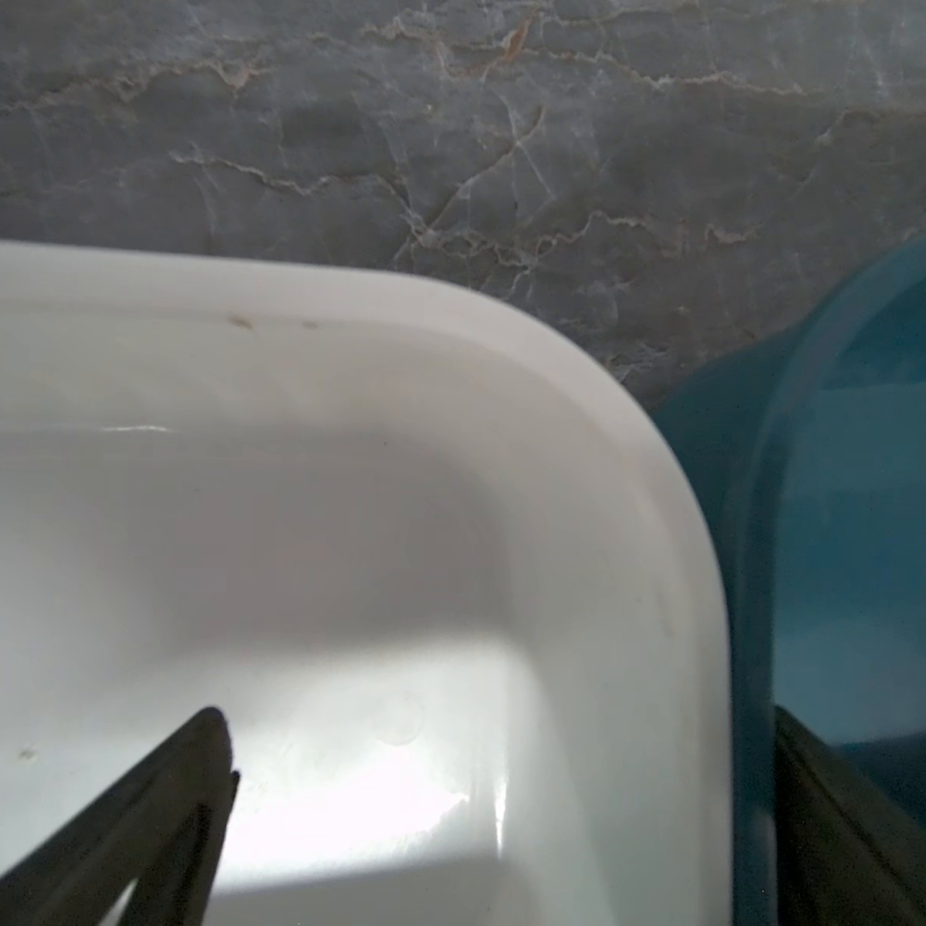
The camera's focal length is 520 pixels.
The lateral correction needed for the white box at (615,417) is to the right.
